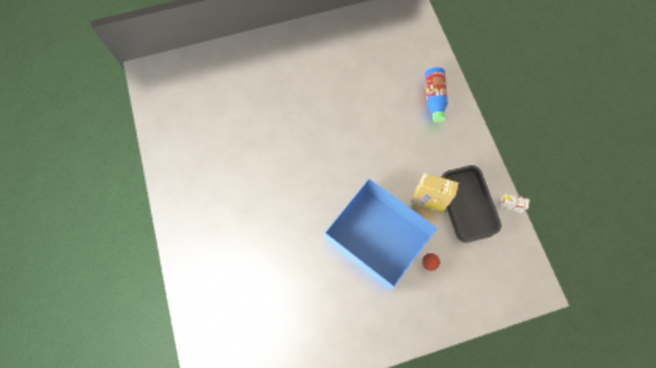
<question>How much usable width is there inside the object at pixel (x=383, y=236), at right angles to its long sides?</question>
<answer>15.5 cm</answer>
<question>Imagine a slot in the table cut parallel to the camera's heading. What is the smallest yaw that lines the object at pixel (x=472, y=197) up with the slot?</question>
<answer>12°</answer>
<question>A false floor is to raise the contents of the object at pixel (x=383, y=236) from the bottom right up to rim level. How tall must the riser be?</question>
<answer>7.6 cm</answer>
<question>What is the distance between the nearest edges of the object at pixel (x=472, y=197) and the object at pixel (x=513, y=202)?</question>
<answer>2.1 cm</answer>
